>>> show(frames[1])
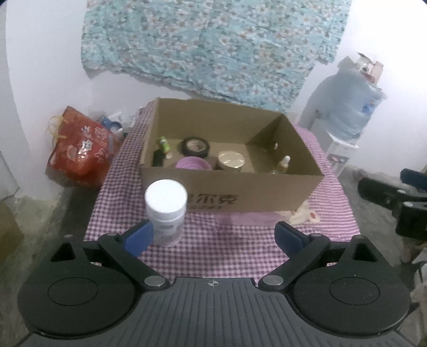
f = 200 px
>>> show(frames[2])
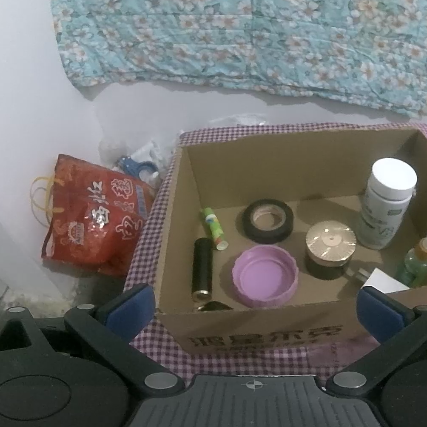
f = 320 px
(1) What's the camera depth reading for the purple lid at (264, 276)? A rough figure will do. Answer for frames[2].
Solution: ~14 inches
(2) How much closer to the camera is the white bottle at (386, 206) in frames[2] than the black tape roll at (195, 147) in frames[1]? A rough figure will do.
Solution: 6 inches
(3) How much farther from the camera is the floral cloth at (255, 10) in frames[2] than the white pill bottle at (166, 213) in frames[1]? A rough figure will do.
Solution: 21 inches
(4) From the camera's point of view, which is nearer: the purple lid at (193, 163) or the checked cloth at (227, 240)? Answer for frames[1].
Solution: The checked cloth
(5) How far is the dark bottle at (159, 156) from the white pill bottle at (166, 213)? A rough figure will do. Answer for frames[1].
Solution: ~8 inches
